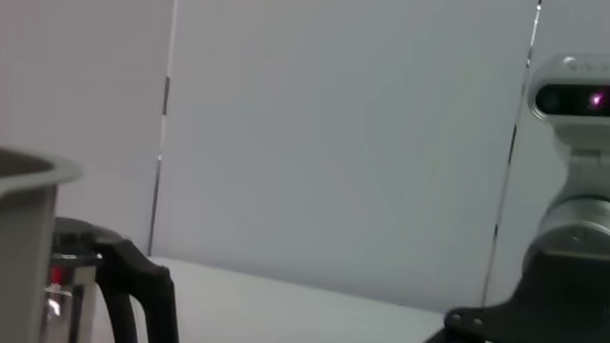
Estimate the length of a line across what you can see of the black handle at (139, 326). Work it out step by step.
Physical size ≈ 4.0 cm
Endpoints: (113, 331), (175, 320)
Size in the image = √((175 - 113)² + (331 - 320)²) = 63 px
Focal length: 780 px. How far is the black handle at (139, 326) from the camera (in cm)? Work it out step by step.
Distance = focal length · physical size / size in the image = 780 · 4.0 / 63 = 49.5 cm
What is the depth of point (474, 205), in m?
0.849
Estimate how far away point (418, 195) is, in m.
0.855
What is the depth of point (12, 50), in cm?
83.5
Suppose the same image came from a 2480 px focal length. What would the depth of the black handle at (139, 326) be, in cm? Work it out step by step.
Distance = focal length · physical size / size in the image = 2480 · 4.0 / 63 = 157.5 cm
